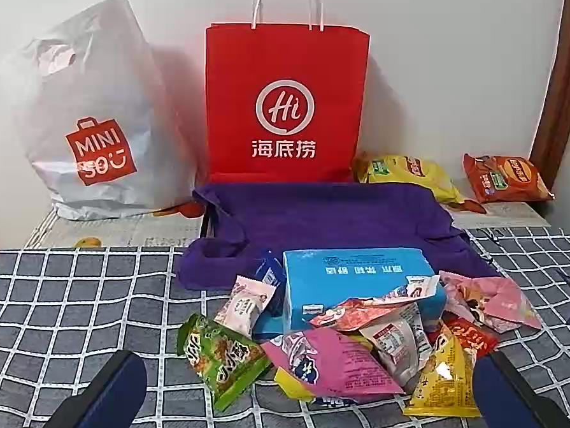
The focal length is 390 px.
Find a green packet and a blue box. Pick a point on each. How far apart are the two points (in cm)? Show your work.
Green packet: at (223, 356), depth ~ 31.3 cm
Blue box: at (325, 278), depth ~ 37.4 cm
Gap in the image plane ~ 10.7 cm
Depth gap = 37.4 - 31.3 = 6.1 cm
Straight-line distance = sqrt(gap in the image plane**2 + depth gap**2) = sqrt(10.7**2 + 6.1**2) = 12.3 cm
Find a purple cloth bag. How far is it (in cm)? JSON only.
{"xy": [279, 217], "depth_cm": 57.1}
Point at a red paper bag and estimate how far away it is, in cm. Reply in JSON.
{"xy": [283, 85], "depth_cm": 52.4}
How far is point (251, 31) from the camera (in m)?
0.470
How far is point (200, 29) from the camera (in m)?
0.537
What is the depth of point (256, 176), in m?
0.599
